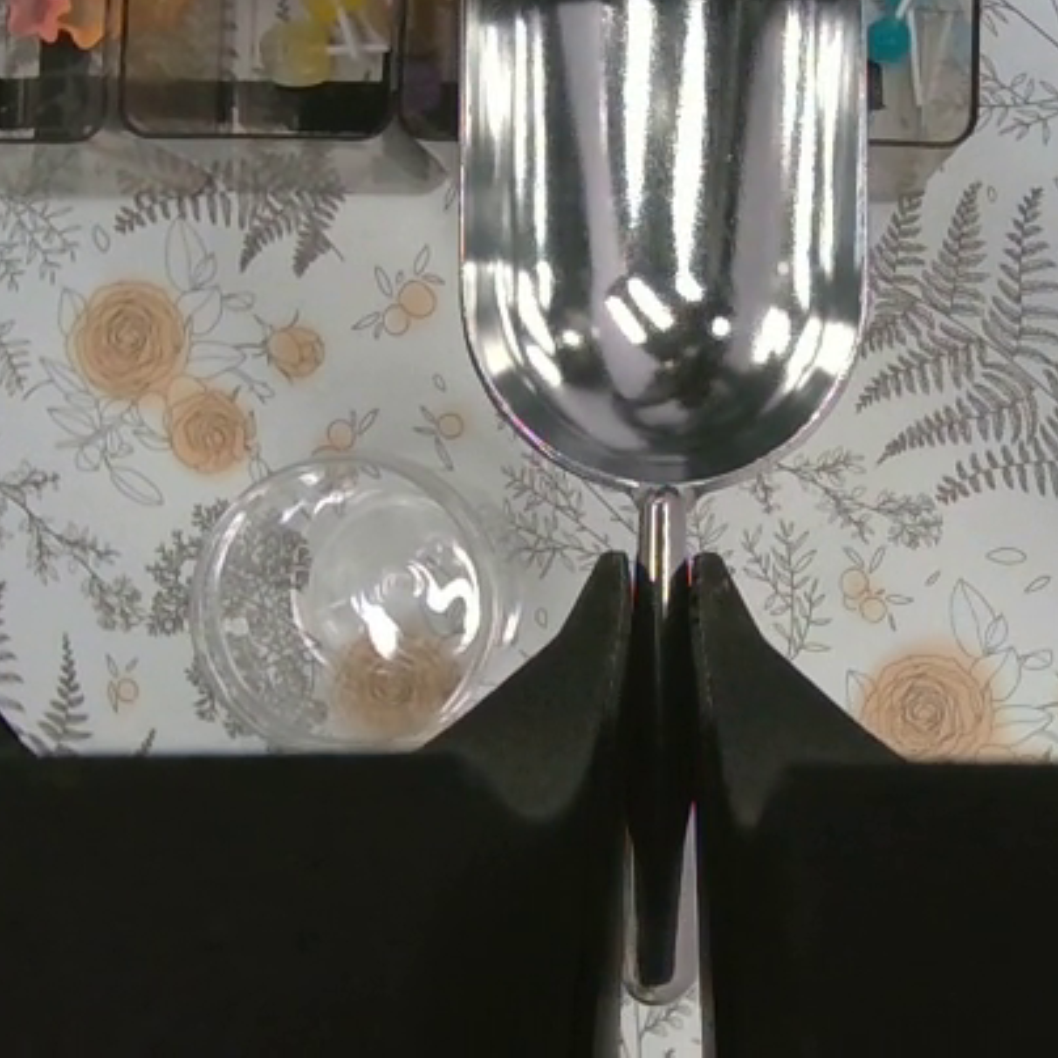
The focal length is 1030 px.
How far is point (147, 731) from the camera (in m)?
0.338
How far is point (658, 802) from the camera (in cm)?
11.0
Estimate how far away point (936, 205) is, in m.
0.332
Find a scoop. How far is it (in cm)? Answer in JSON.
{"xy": [666, 221], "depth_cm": 12.5}
